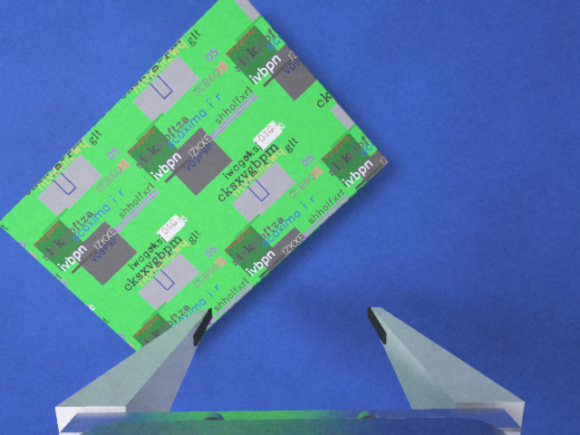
Q1. What's the distance to the box seen at [196, 179] from the camera position?
A1. 15.5 cm.

Q2. depth of point [205, 227]
A2. 15.8 cm.

Q3. Give me the range from the camera to point [274, 349].
A3. 19.8 cm.

Q4. What is the depth value of point [18, 415]?
A4. 19.9 cm.

Q5. Please tell me the depth of point [76, 75] as seen from the camera.
A5. 17.5 cm.

